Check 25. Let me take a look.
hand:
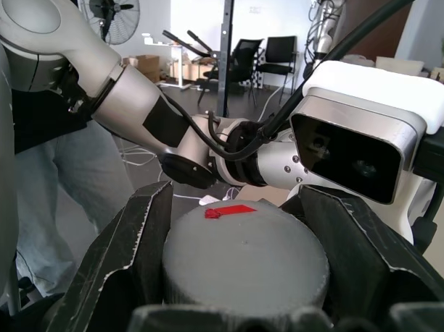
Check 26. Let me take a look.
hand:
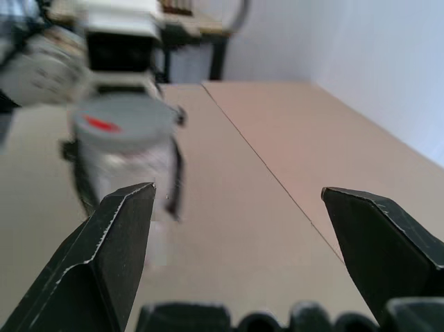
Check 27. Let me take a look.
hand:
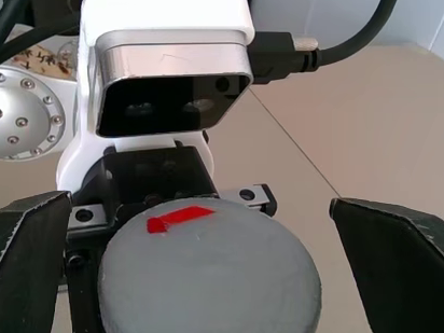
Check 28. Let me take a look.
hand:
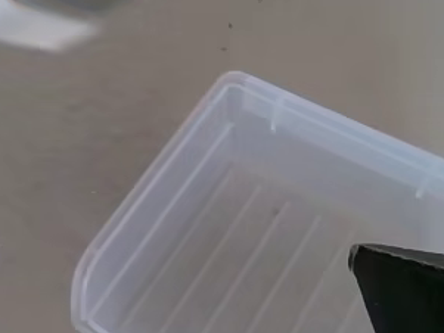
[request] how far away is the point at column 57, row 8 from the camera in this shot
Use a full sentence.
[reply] The z-distance from the camera to the point at column 57, row 8 is 10.8 centimetres.
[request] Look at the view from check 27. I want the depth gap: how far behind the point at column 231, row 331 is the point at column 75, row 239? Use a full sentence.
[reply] The camera's distance to the point at column 75, row 239 is greater than its distance to the point at column 231, row 331 by 4.4 centimetres.
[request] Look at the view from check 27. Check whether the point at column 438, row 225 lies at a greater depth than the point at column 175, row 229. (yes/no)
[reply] no
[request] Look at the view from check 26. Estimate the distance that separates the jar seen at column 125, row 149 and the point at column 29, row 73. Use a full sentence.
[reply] The point at column 29, row 73 lies at a distance from the jar seen at column 125, row 149 of about 14.5 centimetres.
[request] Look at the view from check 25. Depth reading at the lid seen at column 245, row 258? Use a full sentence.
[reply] The range from the camera to the lid seen at column 245, row 258 is 7.6 centimetres.
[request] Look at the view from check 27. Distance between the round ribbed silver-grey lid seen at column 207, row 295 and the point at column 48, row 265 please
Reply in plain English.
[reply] Straight-line distance, the round ribbed silver-grey lid seen at column 207, row 295 to the point at column 48, row 265: 3.2 centimetres.
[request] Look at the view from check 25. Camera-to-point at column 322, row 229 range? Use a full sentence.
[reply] In camera coordinates, the point at column 322, row 229 has a depth of 9.1 centimetres.
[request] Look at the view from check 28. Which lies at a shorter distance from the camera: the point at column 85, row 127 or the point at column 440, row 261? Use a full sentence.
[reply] From the camera's viewpoint, the closer of the point at column 85, row 127 and the point at column 440, row 261 is the point at column 440, row 261.
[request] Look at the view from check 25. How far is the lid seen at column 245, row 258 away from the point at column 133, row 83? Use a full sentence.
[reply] The point at column 133, row 83 lies at a distance from the lid seen at column 245, row 258 of about 21.6 centimetres.
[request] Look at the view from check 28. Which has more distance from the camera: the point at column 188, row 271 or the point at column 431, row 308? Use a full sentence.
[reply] Given the point at column 431, row 308 and the point at column 188, row 271, the farther one from the lens is the point at column 188, row 271.
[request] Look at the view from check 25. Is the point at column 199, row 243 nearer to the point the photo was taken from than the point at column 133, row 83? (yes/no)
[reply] yes
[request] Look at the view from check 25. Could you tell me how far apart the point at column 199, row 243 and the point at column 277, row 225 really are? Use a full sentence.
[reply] As the crow flies, the point at column 199, row 243 to the point at column 277, row 225 is 2.7 centimetres.
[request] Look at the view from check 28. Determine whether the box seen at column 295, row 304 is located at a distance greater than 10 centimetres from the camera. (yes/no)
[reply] yes
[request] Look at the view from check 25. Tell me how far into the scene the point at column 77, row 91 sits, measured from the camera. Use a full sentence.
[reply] The range from the camera to the point at column 77, row 91 is 24.7 centimetres.
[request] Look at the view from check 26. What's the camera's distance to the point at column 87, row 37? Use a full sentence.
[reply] Judging by eye, the point at column 87, row 37 is 14.2 centimetres from the camera.
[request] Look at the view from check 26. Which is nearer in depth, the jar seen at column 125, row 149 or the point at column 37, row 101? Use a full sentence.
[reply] The jar seen at column 125, row 149 and the point at column 37, row 101 differ in depth, and the closer of them is the jar seen at column 125, row 149.
